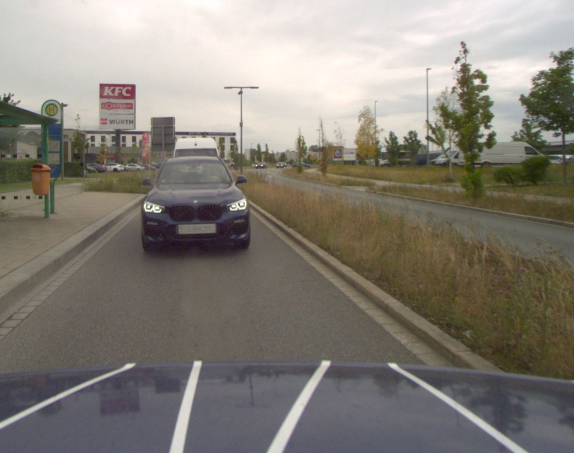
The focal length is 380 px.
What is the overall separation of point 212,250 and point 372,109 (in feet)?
124

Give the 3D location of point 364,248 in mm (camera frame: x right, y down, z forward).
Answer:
(1067, 297, 6375)

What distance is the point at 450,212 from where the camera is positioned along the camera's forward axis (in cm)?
1469

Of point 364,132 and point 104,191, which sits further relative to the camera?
point 364,132

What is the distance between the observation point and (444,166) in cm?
4177

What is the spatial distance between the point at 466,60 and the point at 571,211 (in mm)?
6987

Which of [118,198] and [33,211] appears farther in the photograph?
[118,198]

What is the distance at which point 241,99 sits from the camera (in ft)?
88.8

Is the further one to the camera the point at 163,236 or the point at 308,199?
the point at 308,199

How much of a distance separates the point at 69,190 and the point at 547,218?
58.5 feet

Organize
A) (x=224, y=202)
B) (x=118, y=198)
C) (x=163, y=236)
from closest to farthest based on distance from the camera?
(x=163, y=236) < (x=224, y=202) < (x=118, y=198)

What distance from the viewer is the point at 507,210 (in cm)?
1378

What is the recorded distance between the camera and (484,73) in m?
15.7

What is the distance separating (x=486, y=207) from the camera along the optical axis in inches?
565

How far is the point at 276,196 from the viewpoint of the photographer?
541 inches

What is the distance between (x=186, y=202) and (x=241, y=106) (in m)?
23.1

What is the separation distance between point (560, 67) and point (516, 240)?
1555 cm

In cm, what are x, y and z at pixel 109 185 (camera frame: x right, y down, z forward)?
(-822, -181, 1608)

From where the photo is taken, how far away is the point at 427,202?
54.7 ft

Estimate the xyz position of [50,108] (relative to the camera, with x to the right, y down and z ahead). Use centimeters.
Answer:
(-600, -294, 827)

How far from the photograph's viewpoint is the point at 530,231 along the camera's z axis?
36.7 feet

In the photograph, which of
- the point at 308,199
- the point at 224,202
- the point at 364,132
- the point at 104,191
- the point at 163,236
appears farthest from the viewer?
the point at 364,132

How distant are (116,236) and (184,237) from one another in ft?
10.4
